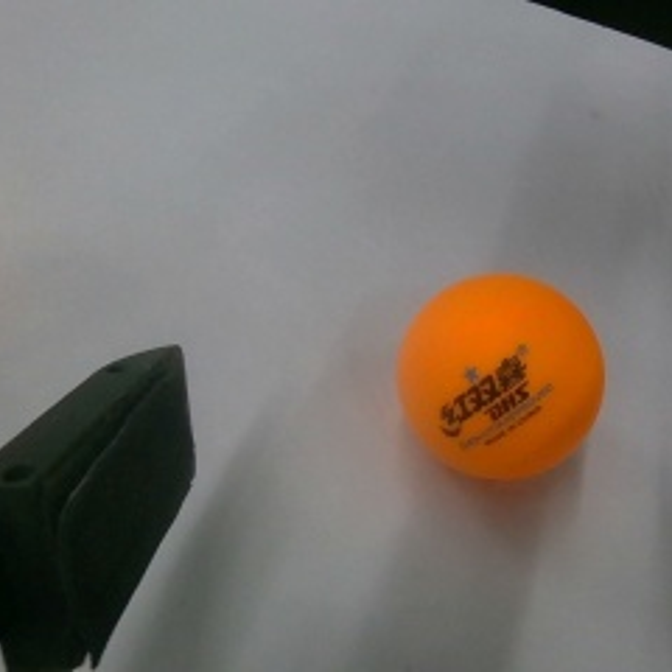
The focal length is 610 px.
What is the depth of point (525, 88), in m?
0.245
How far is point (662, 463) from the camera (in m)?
0.143
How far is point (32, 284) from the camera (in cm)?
14.2
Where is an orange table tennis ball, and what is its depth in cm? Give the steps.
Position in the image: (499, 354)
Opposite edges: (399, 376), (603, 376)
Size in pixels = 603 - 399 = 204 px
Physical size: about 3.7 cm
Distance from the camera = focal length * physical size / size in pixels = 610 * 3.7 / 204 = 11.1 cm
